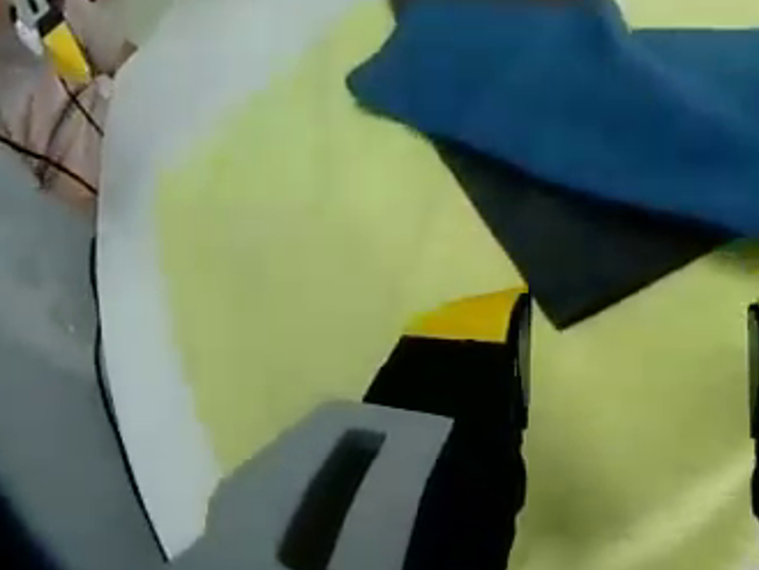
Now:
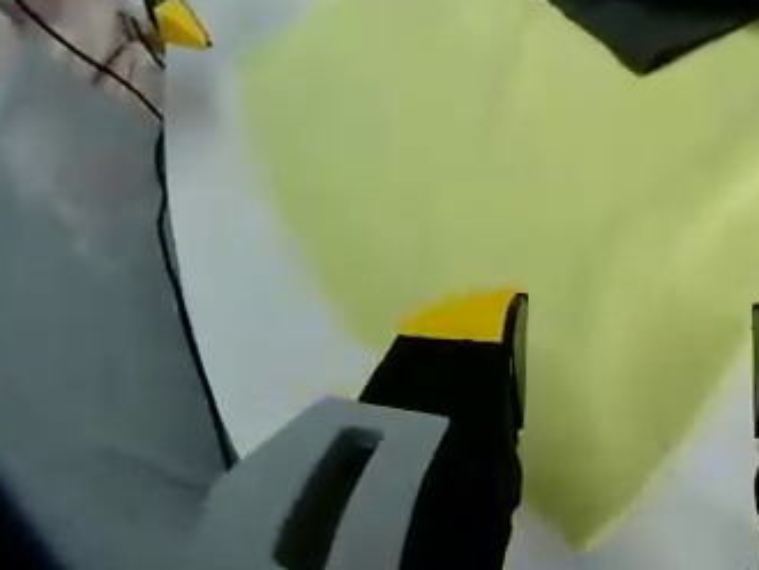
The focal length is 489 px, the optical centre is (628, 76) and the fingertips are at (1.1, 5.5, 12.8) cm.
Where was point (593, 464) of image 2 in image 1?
out of view
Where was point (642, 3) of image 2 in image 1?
[573, 207]
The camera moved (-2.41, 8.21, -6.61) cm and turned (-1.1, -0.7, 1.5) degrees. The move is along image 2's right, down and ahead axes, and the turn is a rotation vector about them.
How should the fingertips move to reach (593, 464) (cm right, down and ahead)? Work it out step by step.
Same point in image 1: out of view, so can't triangulate
Estimated depth ≈ 10.5 cm
Right of the camera ≈ -1.0 cm
Down from the camera ≈ 10.9 cm
From the fingertips = (right, down, depth) - fingertips = (-1.0, 10.9, 10.5) - (1.1, 5.5, 12.8) = (-2.1, 5.4, -2.3) cm
Between the fingers? no
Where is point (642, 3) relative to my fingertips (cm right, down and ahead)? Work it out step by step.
Same point in image 1: (573, 207)
Lens distortion: small
Without the rotation = (573, 207) rotated by (1.1, 0.7, -1.5) degrees = (583, 198)
Disparity in y = 198 - 3 = 195 px
Pixels from centre = 198 - 76 = 122 px
Depth = (focal length × move down - pixels from centre × move ahead) / disparity = (489 × 8.21 - 122 × (-6.61)) / 195 = (4014.69 - (-806.42)) / 195 = 4821.11 / 195 = 24.7 cm
Right of the camera = (x - centre x) × depth / focal length = (642 - 628) × 24.7 / 489 = 0.7 cm
Down from the camera = (y - centre y) × depth / focal length = (3 - 76) × 24.7 / 489 = -3.7 cm
From the fingertips = (right, down, depth) - fingertips = (0.7, -3.7, 24.7) - (1.1, 5.5, 12.8) = (-0.4, -9.2, 11.9) cm
Between the fingers? no
